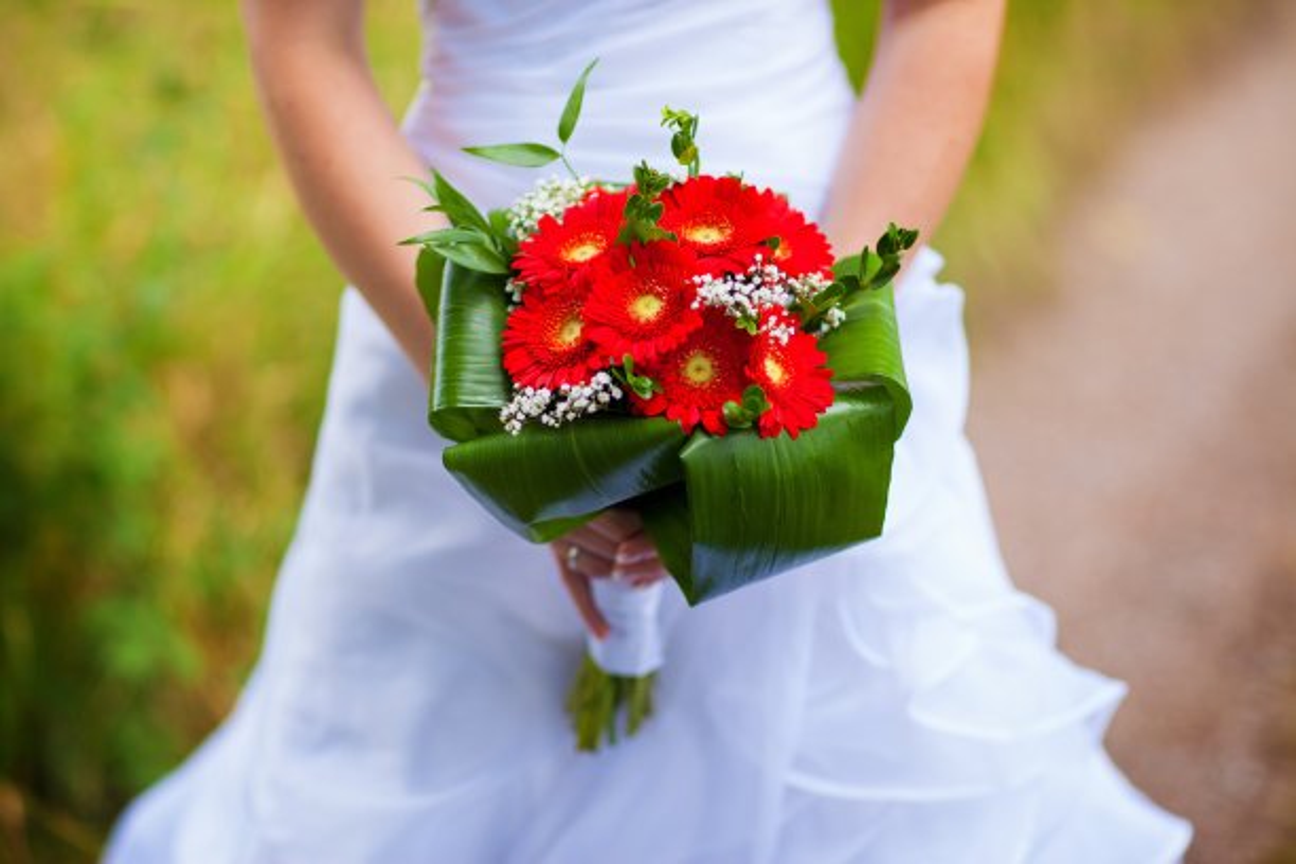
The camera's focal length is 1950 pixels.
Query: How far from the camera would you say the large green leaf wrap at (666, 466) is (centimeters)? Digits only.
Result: 110
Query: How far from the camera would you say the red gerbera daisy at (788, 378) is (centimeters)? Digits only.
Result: 107
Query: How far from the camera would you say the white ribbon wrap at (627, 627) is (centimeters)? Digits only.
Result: 130
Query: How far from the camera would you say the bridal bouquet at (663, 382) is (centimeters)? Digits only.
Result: 107
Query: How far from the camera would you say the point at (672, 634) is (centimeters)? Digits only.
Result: 137
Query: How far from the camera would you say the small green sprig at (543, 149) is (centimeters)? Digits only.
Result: 114
